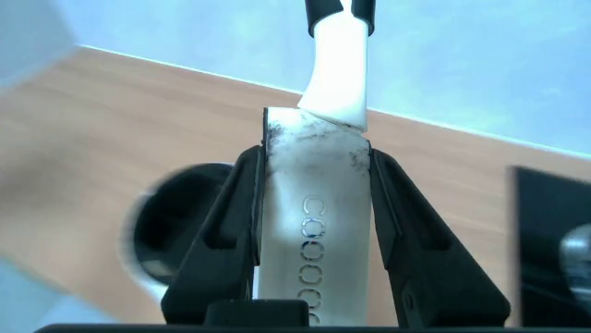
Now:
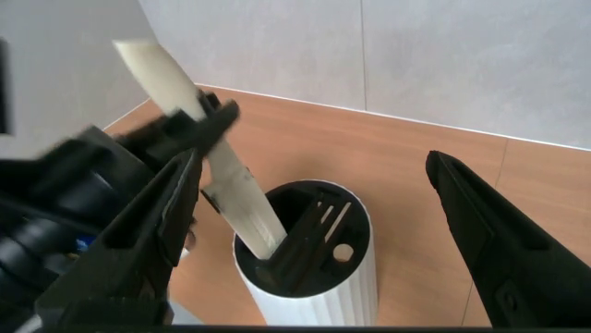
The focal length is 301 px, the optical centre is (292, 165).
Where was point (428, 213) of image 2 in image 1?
hidden
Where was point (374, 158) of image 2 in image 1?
hidden
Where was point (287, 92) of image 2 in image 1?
[209, 68]
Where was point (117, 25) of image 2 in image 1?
out of view
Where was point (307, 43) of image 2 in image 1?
[226, 17]
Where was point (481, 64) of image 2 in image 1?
[392, 51]
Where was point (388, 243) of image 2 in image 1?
hidden
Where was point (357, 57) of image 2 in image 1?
[278, 36]
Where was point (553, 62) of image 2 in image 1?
[450, 53]
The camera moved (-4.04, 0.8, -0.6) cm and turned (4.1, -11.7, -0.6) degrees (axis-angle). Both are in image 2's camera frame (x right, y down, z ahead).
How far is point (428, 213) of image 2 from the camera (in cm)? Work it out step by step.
Same point in image 1: hidden, so can't triangulate
Estimated depth ≈ 52.5 cm
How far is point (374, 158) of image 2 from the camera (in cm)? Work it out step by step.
Same point in image 1: hidden, so can't triangulate
Estimated depth ≈ 65.4 cm
